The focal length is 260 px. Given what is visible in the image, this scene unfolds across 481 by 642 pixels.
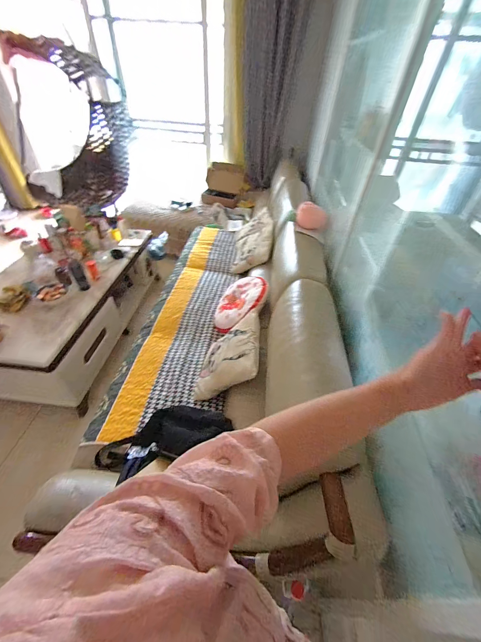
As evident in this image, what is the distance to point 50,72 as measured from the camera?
1664mm

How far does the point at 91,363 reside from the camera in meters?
1.440

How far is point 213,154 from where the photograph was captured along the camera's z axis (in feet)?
7.819

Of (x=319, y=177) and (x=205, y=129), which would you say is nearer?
(x=319, y=177)

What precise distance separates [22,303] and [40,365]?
15.07 inches

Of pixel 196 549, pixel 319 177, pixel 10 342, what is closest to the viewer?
pixel 196 549

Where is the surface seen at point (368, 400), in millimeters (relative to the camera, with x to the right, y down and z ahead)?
(169, 104, 345)

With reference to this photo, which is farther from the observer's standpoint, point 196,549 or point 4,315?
point 4,315

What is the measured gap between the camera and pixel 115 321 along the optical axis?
1.586 metres

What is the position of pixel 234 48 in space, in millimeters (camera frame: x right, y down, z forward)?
(-46, -1928, 1857)

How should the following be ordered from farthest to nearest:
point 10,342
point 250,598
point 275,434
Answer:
point 10,342 → point 275,434 → point 250,598

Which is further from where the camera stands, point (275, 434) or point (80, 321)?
point (80, 321)

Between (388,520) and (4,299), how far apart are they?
1730 millimetres

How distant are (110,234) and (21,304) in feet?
2.269

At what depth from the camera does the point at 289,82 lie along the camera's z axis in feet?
6.089

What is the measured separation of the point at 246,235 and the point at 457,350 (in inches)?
64.62

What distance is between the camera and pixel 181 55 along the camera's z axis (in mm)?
2028

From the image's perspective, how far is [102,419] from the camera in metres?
1.079

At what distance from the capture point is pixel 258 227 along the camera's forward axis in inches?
71.64

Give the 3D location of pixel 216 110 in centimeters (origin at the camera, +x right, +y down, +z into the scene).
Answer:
(-20.2, -174.8, 217.9)

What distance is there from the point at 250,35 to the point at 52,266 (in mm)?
1979

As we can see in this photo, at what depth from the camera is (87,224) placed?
5.342 feet

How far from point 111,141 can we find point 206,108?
0.848 metres
